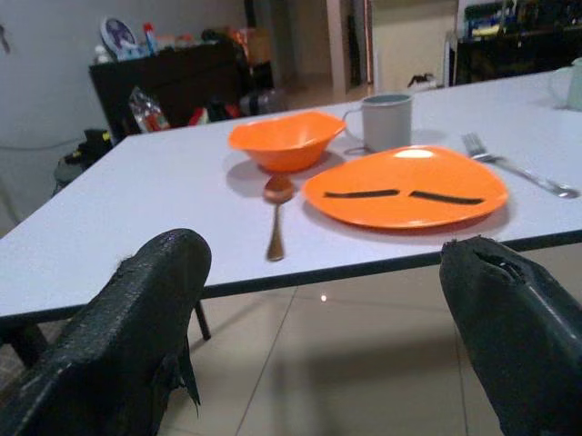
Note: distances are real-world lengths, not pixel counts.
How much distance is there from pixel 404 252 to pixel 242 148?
0.928 feet

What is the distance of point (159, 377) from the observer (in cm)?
7.0

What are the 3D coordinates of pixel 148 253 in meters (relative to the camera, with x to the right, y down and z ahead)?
(-0.031, 0.007, 0.079)

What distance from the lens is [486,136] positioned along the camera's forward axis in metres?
0.581

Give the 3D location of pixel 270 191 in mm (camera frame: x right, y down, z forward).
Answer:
(-29, -37, 482)

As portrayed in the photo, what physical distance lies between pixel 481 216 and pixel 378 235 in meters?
0.110

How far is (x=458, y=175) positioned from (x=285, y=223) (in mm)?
221

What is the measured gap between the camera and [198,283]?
9.5 centimetres

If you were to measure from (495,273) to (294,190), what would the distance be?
16.60 inches

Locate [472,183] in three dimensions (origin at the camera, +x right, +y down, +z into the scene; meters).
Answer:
(0.209, -0.042, 0.429)

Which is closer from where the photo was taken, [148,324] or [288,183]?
[148,324]

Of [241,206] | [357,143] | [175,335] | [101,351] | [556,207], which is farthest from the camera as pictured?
[357,143]

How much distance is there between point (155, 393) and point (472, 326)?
2.72 inches

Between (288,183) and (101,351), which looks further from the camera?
(288,183)

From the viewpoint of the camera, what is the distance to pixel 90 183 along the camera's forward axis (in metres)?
0.657

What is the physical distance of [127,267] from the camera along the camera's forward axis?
75mm

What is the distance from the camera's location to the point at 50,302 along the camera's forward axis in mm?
361

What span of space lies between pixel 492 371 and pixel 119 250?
16.95 inches

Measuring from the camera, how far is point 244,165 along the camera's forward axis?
60.6 centimetres

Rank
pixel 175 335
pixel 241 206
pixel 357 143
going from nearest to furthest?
pixel 175 335, pixel 241 206, pixel 357 143

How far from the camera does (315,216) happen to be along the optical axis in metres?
0.425

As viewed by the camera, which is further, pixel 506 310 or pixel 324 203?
pixel 324 203

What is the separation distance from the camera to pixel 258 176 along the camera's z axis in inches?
21.91
